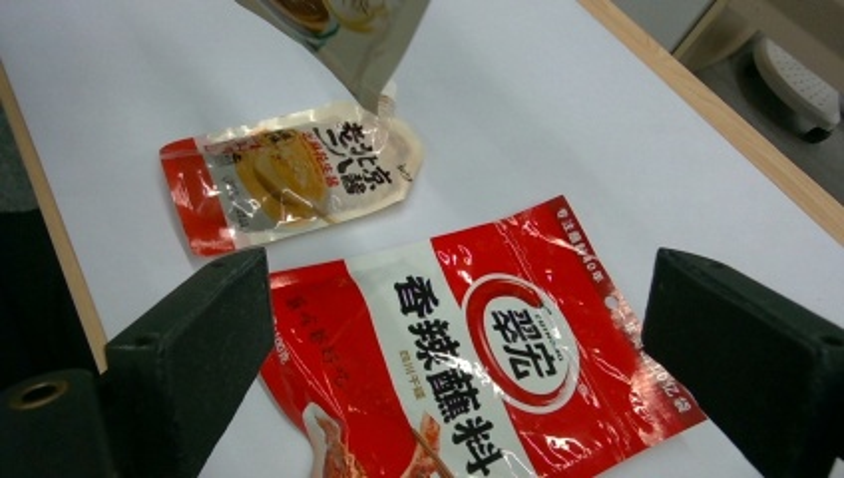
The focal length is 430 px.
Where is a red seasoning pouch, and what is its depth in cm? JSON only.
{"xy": [277, 178], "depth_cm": 25.5}
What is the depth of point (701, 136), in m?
0.39
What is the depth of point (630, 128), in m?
0.38
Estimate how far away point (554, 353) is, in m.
0.25
